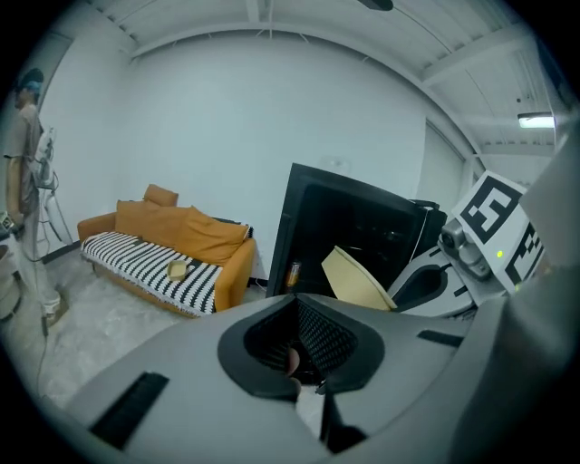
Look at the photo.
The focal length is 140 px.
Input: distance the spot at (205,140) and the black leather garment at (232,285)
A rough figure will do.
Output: I can't spot any black leather garment.
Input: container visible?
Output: Yes.
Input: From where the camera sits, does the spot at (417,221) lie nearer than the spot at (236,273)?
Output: Yes.
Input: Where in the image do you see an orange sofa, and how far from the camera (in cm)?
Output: (169,240), 94 cm
